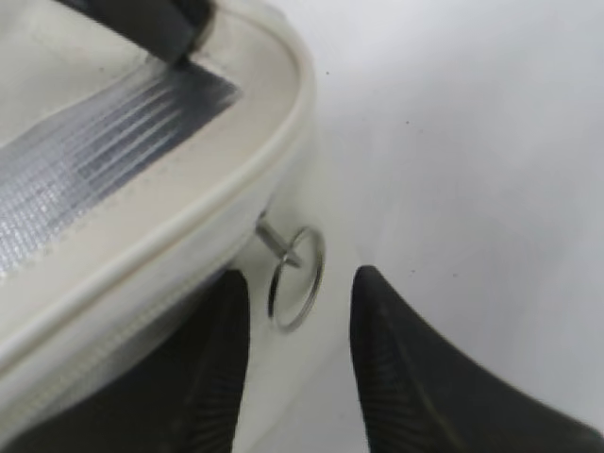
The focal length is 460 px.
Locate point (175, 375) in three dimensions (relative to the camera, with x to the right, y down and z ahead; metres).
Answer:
(-0.020, 0.026, 0.074)

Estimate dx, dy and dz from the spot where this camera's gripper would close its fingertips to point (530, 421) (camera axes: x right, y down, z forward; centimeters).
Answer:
(3.0, 0.2, -6.1)

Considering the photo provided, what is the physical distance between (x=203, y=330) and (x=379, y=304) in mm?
36

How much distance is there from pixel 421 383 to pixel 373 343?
0.02 meters

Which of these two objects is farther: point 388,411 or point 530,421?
point 388,411

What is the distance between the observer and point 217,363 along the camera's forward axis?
8.5 centimetres

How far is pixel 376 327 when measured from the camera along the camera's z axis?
0.301 ft

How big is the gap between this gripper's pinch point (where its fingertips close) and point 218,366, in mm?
38

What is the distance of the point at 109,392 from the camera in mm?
70

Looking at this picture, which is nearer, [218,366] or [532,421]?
[532,421]

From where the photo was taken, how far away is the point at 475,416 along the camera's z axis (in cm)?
6.1

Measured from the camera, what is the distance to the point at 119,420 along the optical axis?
62 millimetres

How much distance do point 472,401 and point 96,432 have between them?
1.97 inches

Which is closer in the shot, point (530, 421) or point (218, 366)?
point (530, 421)

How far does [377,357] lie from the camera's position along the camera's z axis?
9.1 cm

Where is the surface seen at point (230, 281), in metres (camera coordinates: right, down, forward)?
(-0.017, 0.017, 0.107)

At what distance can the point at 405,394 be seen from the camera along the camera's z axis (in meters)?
0.07

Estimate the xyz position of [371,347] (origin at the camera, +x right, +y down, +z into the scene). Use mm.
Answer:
(14, 29, 96)

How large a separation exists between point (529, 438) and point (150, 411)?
0.160 feet

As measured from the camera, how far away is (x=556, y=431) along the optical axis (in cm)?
5.7

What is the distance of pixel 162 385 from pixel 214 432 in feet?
0.06

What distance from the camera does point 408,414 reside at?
0.07 m

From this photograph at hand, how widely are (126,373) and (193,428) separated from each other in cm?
1.6
